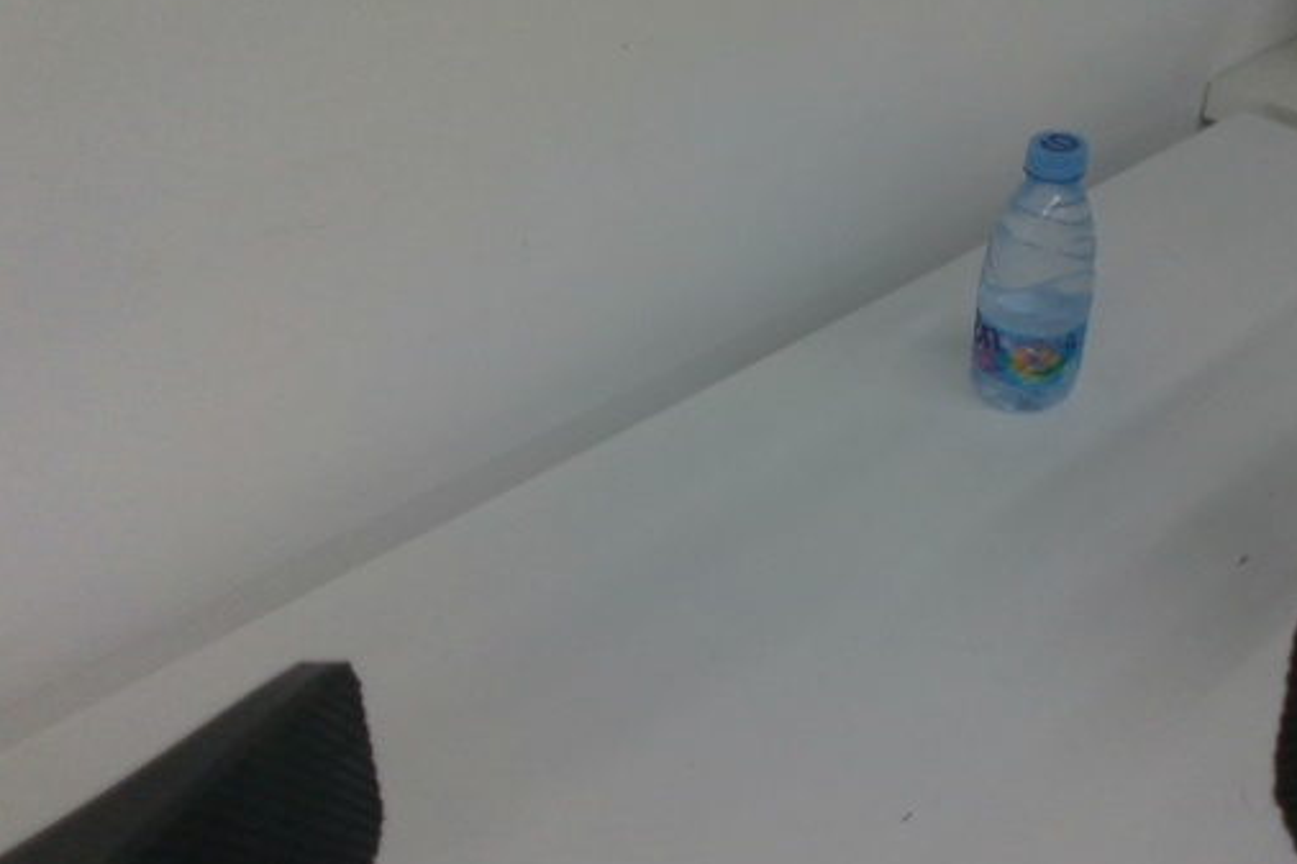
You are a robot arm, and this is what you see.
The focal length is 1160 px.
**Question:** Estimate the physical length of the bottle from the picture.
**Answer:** roughly 0.167 m

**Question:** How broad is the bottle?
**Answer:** roughly 0.067 m

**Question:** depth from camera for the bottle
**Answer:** roughly 0.650 m

